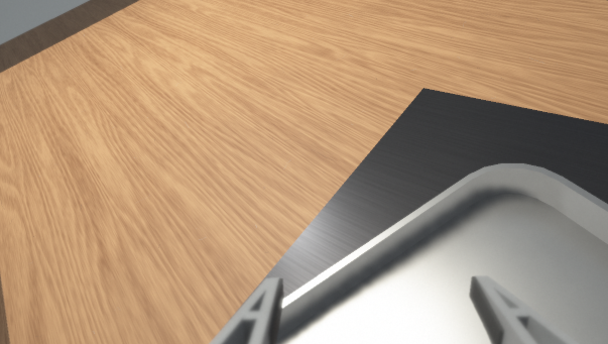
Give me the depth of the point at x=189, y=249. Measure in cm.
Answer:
30.6 cm.
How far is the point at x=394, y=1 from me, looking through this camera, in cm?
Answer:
The depth is 48.5 cm.
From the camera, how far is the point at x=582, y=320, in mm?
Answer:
The depth is 183 mm.
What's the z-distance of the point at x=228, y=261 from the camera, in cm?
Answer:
28.6 cm, roughly.
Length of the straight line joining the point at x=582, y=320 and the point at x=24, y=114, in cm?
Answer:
68.2 cm or so.
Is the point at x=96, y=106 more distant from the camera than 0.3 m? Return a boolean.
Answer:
True
